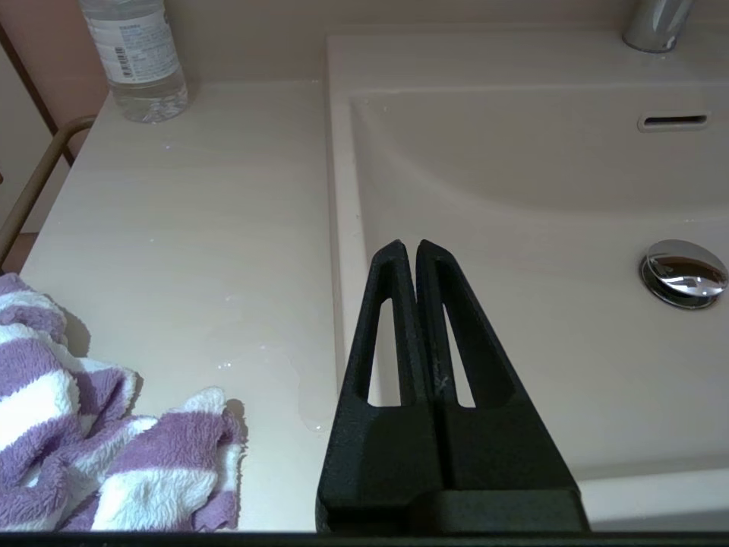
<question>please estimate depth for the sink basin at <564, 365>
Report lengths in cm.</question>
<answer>36.1</answer>
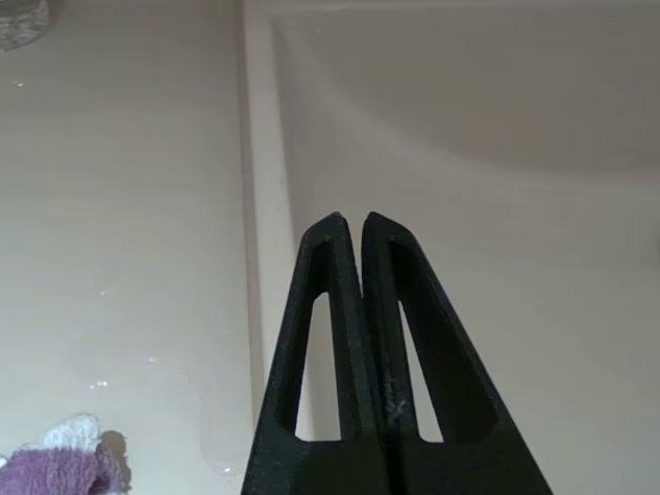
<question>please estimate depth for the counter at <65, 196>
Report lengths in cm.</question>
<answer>35.5</answer>
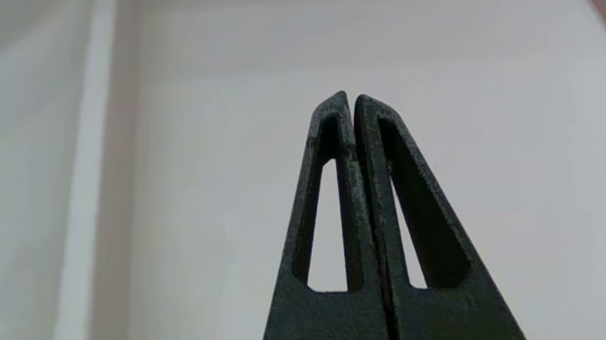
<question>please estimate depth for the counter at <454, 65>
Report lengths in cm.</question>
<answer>42.3</answer>
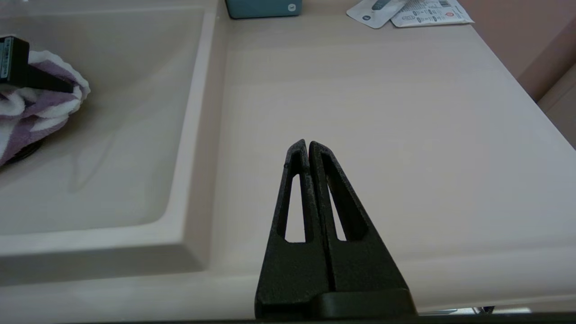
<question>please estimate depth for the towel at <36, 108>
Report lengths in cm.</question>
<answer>33.0</answer>
